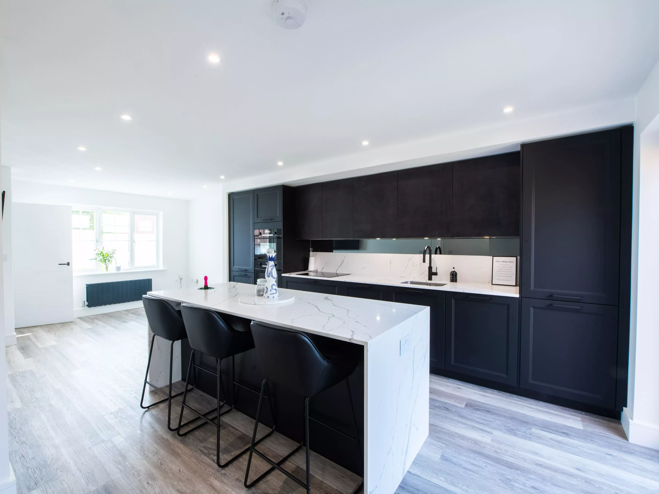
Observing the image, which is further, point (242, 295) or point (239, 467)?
point (242, 295)

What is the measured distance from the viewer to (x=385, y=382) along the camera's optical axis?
1487 mm

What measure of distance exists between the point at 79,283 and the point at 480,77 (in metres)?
7.03

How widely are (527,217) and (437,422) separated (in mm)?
1859

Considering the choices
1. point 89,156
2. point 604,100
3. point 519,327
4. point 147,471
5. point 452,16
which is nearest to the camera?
point 452,16

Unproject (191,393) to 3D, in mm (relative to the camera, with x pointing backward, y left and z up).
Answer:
(-2774, 1262, -1340)

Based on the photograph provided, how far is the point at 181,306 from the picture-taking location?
6.55ft

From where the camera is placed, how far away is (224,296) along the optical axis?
8.03ft

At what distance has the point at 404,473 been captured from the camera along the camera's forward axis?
175 centimetres

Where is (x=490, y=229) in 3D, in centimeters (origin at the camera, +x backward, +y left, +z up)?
(-301, -162, 18)

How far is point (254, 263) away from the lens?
4925 mm

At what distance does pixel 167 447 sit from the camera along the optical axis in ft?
6.65

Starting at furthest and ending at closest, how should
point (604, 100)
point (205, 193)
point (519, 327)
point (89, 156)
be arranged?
point (205, 193) > point (89, 156) > point (519, 327) > point (604, 100)

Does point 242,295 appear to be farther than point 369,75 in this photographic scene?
Yes

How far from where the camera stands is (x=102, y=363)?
136 inches

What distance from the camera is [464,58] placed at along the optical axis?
1721 mm

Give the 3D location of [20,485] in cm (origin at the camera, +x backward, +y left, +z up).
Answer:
(-172, 174, -134)

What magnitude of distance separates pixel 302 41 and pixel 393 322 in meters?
1.58

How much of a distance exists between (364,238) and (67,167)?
430 cm

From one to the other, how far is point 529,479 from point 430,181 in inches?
105

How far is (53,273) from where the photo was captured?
5103mm

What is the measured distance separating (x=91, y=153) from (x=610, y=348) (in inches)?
219
